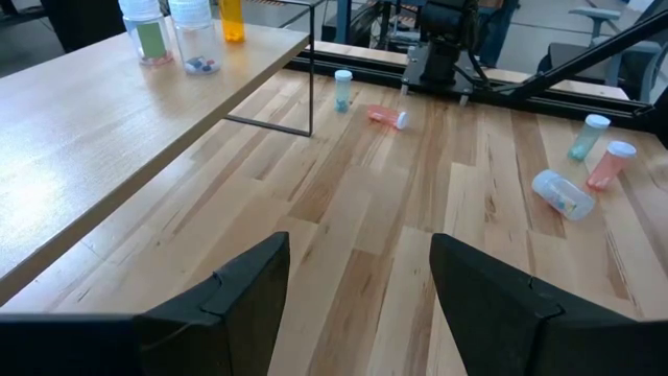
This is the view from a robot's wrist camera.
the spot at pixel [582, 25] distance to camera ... 287.6 cm
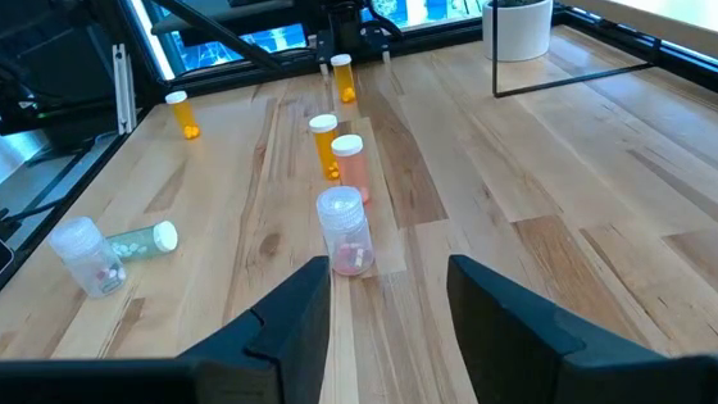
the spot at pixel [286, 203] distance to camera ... 40.2 cm
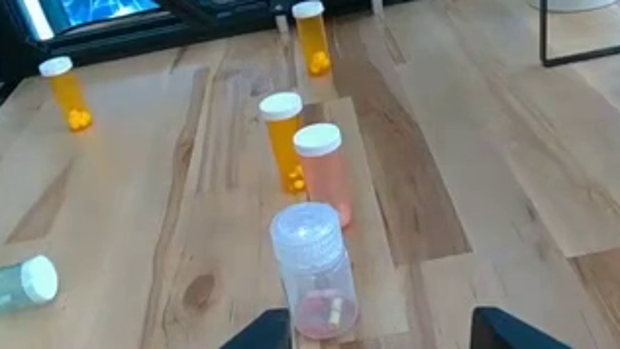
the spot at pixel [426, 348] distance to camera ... 28.6 cm
